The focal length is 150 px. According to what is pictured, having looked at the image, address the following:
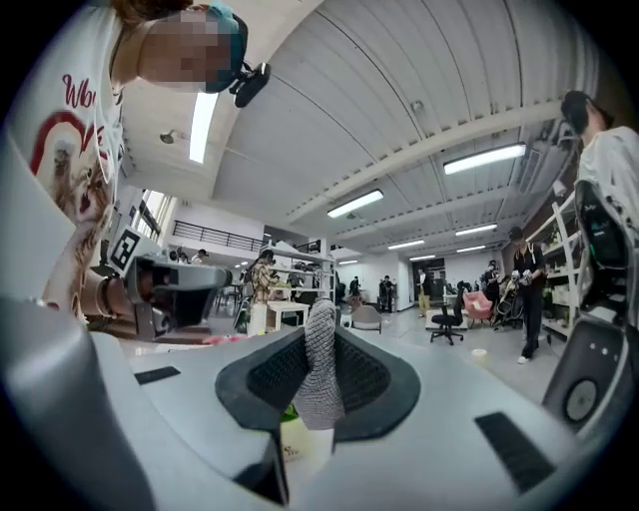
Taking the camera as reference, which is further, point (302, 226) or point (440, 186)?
point (302, 226)

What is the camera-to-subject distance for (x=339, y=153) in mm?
1980

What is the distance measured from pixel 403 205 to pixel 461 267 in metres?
3.845

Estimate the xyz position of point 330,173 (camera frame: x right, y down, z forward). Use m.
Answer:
(0.145, -1.381, 2.411)

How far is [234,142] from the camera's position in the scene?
1688mm

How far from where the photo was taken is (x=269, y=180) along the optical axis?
257.8 centimetres

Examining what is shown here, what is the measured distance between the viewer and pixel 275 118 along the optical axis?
1.418m

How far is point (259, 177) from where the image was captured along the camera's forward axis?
248.7 centimetres

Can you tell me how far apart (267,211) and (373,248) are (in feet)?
12.123

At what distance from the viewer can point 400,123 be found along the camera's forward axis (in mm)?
1382

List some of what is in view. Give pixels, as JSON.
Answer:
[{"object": "cream flower pot", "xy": [303, 444]}]

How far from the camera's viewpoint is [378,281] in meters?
5.399

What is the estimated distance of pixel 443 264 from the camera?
491.8cm

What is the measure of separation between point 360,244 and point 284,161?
380.1cm

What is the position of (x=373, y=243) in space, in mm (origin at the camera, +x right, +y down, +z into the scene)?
(1830, -366, 5198)

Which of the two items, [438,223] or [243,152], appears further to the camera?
[438,223]

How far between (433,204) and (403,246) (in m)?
1.901

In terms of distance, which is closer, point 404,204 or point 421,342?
point 421,342
